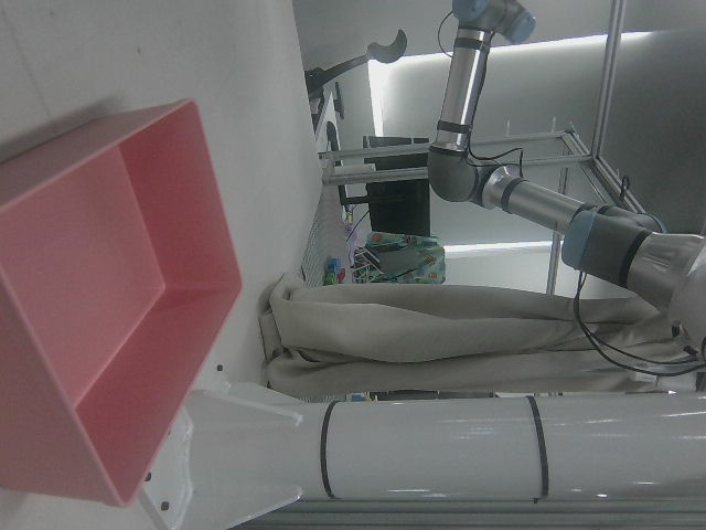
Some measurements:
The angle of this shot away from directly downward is 82 deg.
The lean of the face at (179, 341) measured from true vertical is 1 deg.
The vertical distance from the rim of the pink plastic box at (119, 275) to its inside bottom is 9.8 centimeters.
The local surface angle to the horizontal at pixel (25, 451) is 87 deg.
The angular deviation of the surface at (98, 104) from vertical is 90 deg.
